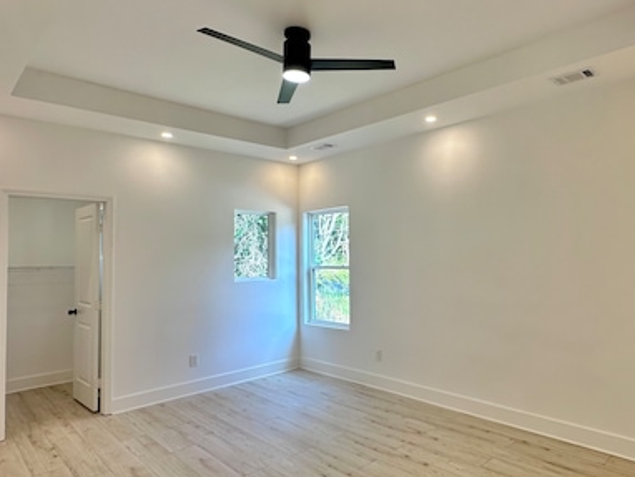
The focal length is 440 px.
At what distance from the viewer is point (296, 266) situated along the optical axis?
20.2 feet

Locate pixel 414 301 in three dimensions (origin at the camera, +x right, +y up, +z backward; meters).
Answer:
(1.06, -0.67, -4.59)

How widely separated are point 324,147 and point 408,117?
1413mm

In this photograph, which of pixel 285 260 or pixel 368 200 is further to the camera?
pixel 285 260

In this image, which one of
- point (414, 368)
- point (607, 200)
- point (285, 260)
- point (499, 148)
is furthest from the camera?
point (285, 260)

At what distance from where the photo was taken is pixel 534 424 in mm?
3504

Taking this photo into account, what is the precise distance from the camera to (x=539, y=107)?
3483 mm

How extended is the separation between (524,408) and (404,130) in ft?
9.44

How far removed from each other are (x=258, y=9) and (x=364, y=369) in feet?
12.8

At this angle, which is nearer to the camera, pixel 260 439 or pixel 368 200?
pixel 260 439

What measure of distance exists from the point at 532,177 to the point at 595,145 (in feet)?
1.83

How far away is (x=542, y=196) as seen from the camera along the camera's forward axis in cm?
346

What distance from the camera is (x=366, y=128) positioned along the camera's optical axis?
4434mm

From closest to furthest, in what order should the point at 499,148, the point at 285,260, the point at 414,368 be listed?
the point at 499,148 → the point at 414,368 → the point at 285,260

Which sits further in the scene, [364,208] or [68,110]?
[364,208]

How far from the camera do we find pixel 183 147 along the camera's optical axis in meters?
5.23

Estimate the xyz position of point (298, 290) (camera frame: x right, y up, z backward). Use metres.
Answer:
(-0.20, -0.70, -6.19)

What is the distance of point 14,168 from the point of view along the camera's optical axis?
171 inches

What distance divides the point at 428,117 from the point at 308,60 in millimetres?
1586

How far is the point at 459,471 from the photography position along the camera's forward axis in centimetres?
299

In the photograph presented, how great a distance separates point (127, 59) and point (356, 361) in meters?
3.78

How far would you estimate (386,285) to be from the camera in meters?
4.91

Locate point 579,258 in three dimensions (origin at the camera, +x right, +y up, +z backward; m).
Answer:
(2.09, -0.16, -3.21)
